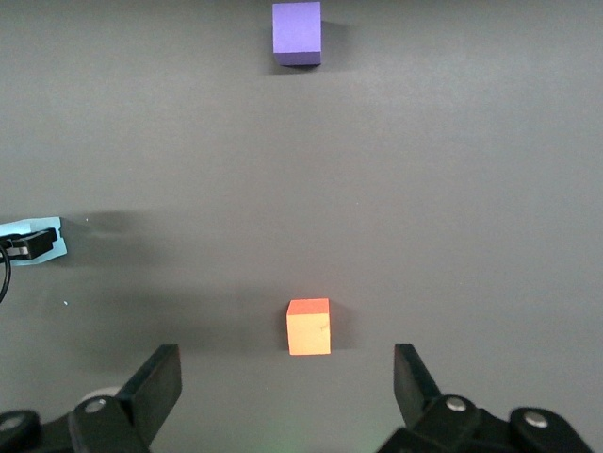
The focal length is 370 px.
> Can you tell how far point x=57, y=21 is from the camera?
~0.537 m
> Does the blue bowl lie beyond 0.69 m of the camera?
not in the image
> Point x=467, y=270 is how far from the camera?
~0.561 m
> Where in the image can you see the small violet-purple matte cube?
x=297, y=32
